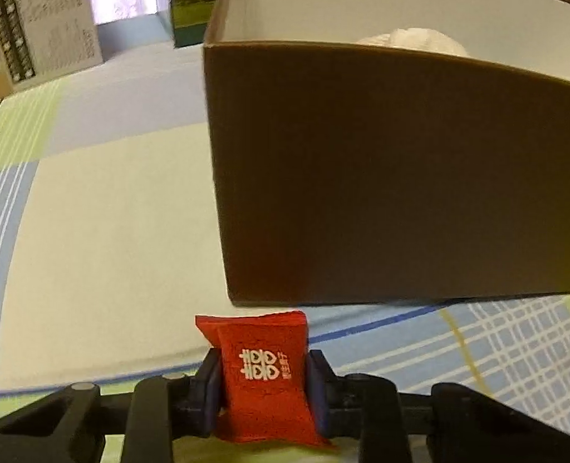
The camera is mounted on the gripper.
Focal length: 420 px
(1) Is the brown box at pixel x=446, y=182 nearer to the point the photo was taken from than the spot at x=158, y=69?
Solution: yes
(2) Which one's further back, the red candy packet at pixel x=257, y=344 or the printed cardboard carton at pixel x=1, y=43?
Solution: printed cardboard carton
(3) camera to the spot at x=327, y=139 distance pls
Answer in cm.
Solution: 11.6
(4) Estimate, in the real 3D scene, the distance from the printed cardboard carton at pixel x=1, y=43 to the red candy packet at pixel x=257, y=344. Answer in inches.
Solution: 13.6
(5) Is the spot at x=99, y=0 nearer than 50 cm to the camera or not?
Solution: no
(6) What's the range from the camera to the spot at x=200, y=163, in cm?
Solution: 24.7
